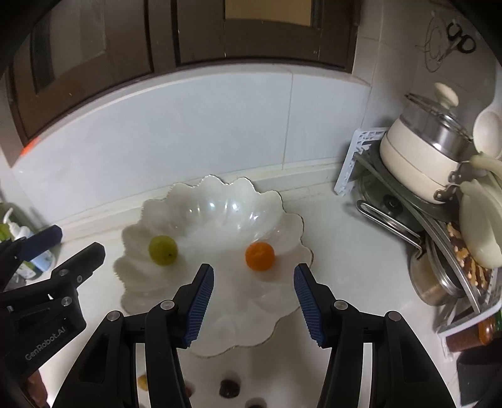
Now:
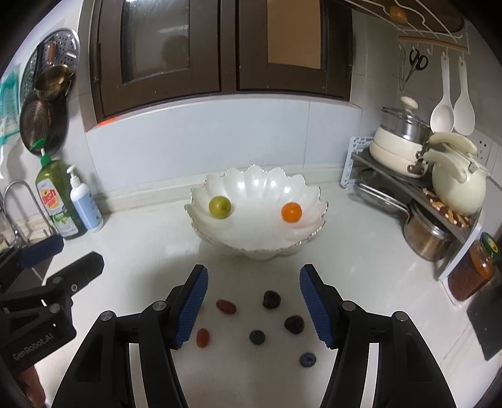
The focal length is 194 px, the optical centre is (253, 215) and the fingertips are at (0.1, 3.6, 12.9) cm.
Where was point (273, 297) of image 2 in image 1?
[230, 389]
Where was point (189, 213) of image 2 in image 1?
[120, 273]
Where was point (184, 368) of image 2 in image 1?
out of view
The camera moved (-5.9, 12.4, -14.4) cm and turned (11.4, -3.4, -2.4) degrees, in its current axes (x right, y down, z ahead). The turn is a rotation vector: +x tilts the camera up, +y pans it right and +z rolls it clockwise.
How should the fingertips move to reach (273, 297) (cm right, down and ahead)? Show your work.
Same point in image 1: (230, 389)
Lens distortion: too large to triangulate
Estimated depth ≈ 26.7 cm
Right of the camera ≈ 3.0 cm
Down from the camera ≈ 12.1 cm
From the fingertips = (right, down, depth) - fingertips = (3.0, 12.1, 26.7) - (0.1, 3.6, 12.9) = (2.9, 8.5, 13.8) cm
Between the fingers? no
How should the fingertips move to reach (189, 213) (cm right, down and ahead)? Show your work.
Same point in image 1: (120, 273)
Lens distortion: too large to triangulate
Estimated depth ≈ 35.3 cm
Right of the camera ≈ -12.1 cm
Down from the camera ≈ -0.4 cm
From the fingertips = (right, down, depth) - fingertips = (-12.1, -0.4, 35.3) - (0.1, 3.6, 12.9) = (-12.2, -4.0, 22.4) cm
Between the fingers? no
